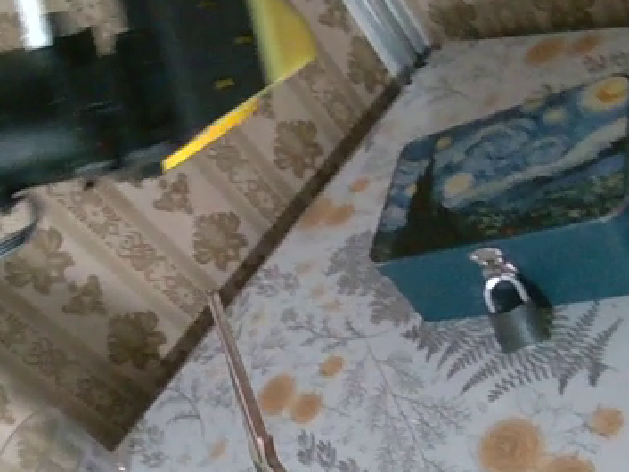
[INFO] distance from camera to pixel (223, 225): 78 cm.
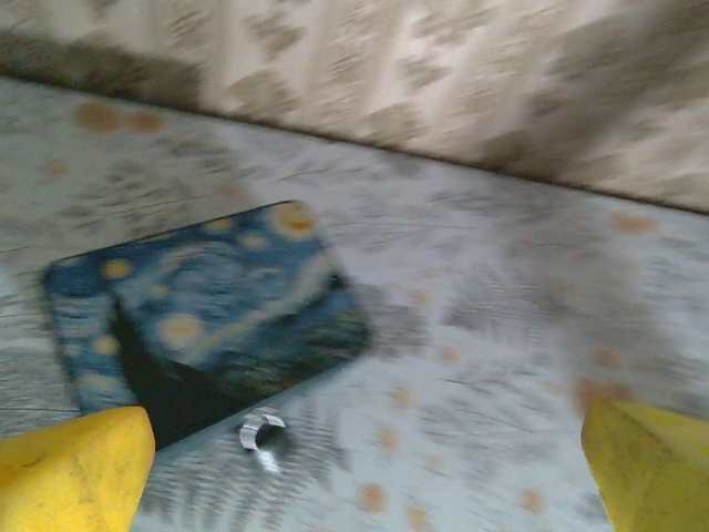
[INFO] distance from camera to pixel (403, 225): 44 cm.
